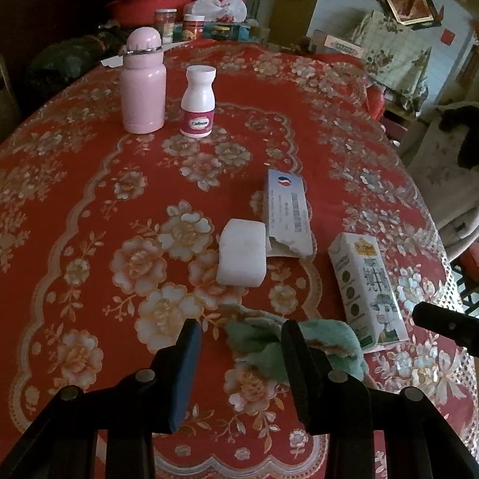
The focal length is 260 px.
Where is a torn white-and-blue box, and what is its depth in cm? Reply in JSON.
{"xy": [288, 215], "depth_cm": 27.1}
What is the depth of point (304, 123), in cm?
45.2
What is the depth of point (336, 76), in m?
0.595
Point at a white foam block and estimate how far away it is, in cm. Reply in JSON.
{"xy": [242, 258], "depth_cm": 22.1}
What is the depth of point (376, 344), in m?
0.188
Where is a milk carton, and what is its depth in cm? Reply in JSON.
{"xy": [369, 292], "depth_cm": 21.3}
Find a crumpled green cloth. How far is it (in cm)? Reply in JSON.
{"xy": [265, 340], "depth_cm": 18.1}
